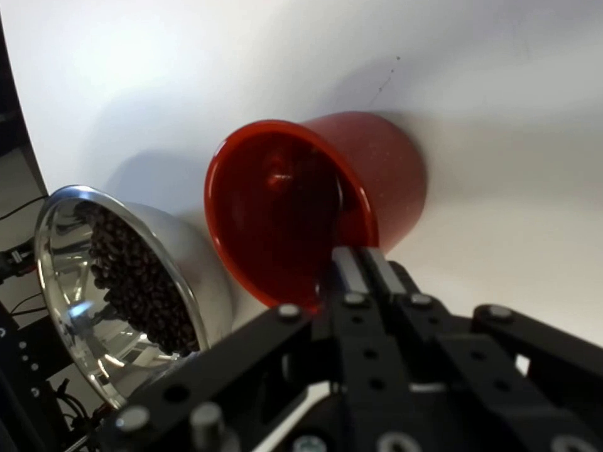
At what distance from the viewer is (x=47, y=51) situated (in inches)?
15.40

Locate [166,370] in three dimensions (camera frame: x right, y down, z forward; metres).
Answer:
(-0.117, 0.125, 0.391)

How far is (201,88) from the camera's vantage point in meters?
0.310

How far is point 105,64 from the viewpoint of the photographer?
1.161ft

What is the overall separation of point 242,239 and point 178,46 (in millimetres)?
153

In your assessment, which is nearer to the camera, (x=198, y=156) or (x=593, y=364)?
(x=593, y=364)

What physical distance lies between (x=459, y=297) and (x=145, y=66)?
0.265 metres

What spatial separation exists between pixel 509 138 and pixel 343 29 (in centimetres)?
10.0

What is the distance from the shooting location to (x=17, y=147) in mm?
1657

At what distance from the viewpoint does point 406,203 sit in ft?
0.733

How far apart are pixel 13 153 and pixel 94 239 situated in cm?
159.9

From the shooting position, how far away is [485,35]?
21.2cm

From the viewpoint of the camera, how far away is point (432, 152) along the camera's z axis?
0.796ft

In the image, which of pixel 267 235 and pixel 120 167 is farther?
pixel 120 167

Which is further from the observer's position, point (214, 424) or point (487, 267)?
point (487, 267)

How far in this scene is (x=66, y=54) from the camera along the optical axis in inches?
14.83

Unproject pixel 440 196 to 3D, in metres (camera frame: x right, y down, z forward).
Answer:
(0.073, -0.015, 0.249)

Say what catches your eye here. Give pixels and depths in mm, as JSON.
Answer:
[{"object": "cup", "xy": [389, 166], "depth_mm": 211}, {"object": "bowl", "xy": [197, 263], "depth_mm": 285}]
